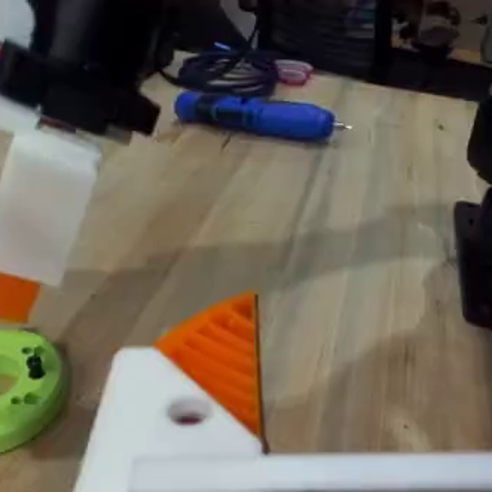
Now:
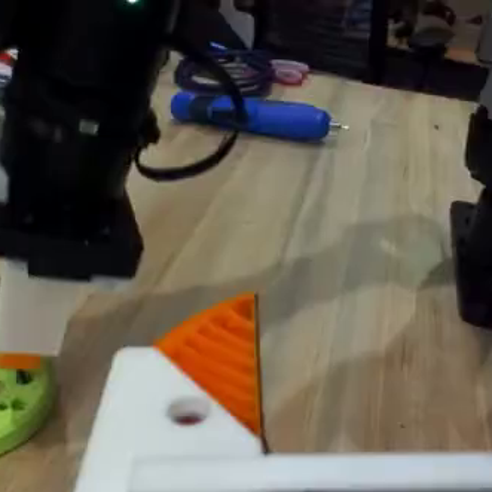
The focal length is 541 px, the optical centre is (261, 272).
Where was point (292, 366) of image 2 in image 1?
[295, 365]
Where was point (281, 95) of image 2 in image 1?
[285, 96]
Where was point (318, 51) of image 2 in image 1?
[322, 51]
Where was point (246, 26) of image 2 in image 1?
[248, 24]
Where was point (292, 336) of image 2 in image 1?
[295, 336]
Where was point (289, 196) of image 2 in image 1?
[292, 196]
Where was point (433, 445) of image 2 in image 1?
[436, 444]
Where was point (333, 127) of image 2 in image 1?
[337, 126]
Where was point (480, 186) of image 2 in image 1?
[486, 186]
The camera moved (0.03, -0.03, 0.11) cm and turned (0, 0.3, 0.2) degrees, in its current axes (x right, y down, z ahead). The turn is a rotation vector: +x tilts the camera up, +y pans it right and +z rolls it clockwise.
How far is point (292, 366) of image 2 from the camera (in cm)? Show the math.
Same point in image 1: (295, 365)
Lens distortion: small
With the camera's turn undone = (295, 365) rotated by (0, -0.3, -0.2) degrees = (292, 365)
Shift in y = 365 - 366 = -1 px, too small to triangulate
Depth by eye: about 38.1 cm
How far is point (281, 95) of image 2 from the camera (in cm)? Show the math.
Same point in image 1: (285, 96)
Lens distortion: small
With the camera's turn undone = (285, 96) rotated by (0, -0.3, -0.2) degrees = (282, 96)
Shift in x = 282 - 281 = 1 px, too small to triangulate
Depth by eye: about 83.3 cm
